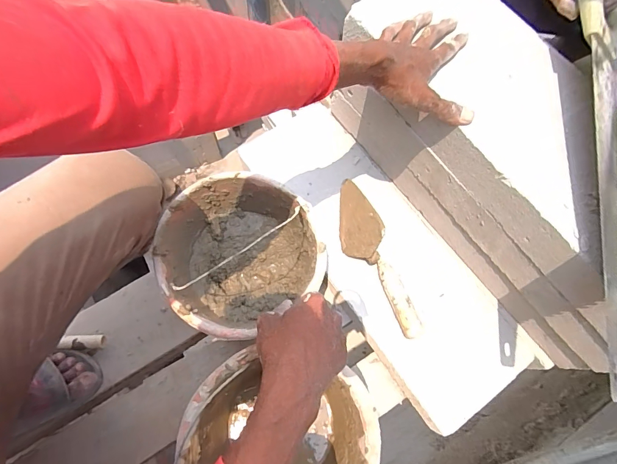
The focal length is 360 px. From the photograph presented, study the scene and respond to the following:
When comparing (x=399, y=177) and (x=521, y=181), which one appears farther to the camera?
(x=399, y=177)

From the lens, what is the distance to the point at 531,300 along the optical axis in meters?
0.531

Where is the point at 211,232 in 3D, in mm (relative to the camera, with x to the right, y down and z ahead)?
(-167, 2, 625)

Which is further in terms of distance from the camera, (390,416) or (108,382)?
(390,416)

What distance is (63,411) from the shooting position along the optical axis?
0.596 metres

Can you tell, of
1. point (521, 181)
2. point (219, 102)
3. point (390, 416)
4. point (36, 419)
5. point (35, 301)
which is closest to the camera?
point (219, 102)

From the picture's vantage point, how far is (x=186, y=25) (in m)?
0.242

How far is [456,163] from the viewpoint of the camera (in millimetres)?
502

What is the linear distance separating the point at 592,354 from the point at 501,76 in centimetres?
39.1

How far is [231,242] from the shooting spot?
0.643m

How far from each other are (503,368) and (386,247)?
0.266m

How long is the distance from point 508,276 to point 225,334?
16.62 inches

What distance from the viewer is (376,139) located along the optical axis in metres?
0.658

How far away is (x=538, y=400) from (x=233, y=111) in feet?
3.172

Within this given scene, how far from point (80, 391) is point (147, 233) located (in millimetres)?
337

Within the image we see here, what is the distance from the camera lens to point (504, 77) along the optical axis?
0.487 m

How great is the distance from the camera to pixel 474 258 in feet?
1.977

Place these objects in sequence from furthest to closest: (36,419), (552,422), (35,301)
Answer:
(552,422)
(36,419)
(35,301)

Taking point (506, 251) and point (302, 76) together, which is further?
point (506, 251)

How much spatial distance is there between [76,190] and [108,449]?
449mm

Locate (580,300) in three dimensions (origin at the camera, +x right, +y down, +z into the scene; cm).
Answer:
(33.1, 8.4, 44.4)

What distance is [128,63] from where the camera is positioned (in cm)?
21.7

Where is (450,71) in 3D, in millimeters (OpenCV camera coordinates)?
(190, -215, 487)
